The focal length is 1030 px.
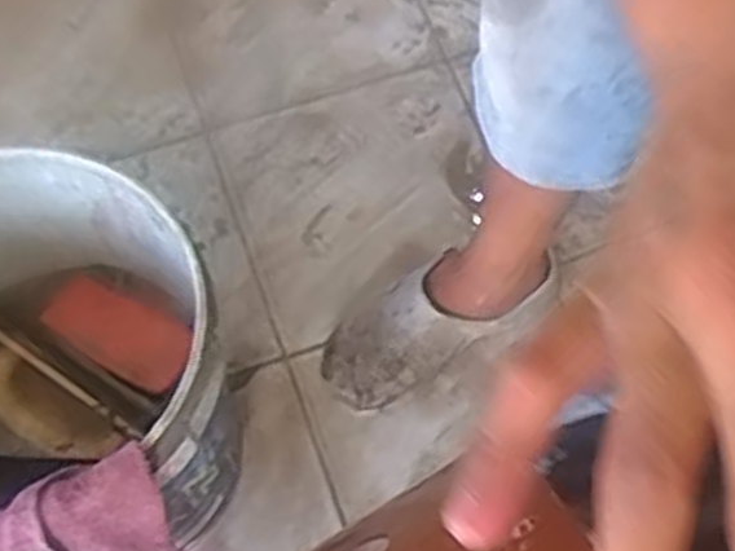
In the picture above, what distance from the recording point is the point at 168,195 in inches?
47.94

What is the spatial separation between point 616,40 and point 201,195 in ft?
2.13

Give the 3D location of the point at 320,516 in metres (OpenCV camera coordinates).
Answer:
(-0.048, 0.247, 1.049)

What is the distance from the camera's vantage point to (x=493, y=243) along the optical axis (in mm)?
1007

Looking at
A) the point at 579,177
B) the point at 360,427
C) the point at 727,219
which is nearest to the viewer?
the point at 727,219

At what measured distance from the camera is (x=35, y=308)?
1.02 m

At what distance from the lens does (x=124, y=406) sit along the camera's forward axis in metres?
0.92

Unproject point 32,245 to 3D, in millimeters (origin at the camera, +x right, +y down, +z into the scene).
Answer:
(-300, -26, 965)

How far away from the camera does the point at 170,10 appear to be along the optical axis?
1367mm

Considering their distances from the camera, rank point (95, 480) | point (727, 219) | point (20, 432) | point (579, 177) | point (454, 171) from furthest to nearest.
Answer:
point (454, 171) > point (20, 432) > point (579, 177) > point (95, 480) > point (727, 219)

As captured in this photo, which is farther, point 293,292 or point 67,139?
point 67,139

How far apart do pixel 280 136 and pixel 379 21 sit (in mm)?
207

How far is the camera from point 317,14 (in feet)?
4.44

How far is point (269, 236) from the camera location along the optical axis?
3.920ft

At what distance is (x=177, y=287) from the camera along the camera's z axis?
96.2 cm

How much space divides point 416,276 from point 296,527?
0.29 metres

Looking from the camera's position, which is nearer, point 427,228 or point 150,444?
point 150,444

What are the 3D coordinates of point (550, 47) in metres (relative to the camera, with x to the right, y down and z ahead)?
(0.127, -0.157, 0.718)

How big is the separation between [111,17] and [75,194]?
21.30 inches

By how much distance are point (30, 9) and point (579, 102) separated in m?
0.90

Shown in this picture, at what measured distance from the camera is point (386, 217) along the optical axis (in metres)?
1.20

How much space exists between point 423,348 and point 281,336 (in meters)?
0.17
